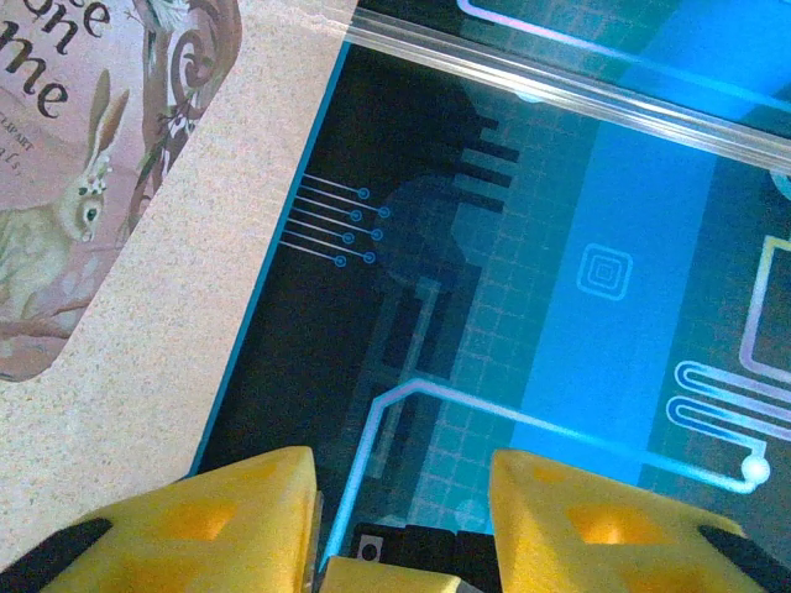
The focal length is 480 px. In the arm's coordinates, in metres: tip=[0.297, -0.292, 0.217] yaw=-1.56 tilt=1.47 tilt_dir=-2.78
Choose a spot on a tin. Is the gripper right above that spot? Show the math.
Tin: pixel (76, 184)
Going straight down, the gripper lands: left of the picture
Offset right in the picture ≈ 0.030 m
Offset up in the picture ≈ -0.063 m
Picture right, in the arm's axes = (cos(yaw), sin(yaw)) = (cos(-1.56), sin(-1.56)) = (0.011, -1.000)
Picture up, in the arm's axes = (-sin(yaw), cos(yaw)) = (1.000, 0.011)
Move = offset right · picture right + offset up · picture up = 0.030 · (0.011, -1.000) + (-0.063) · (1.000, 0.011) = (-0.063, -0.031) m
Goal = tip + move = (0.297, -0.292) + (-0.063, -0.031) = (0.234, -0.323) m
Length of the move = √((-0.063)² + (-0.031)²) = 0.070 m
Lined up (within 0.02 m)? 0.070 ≥ 0.02, so no
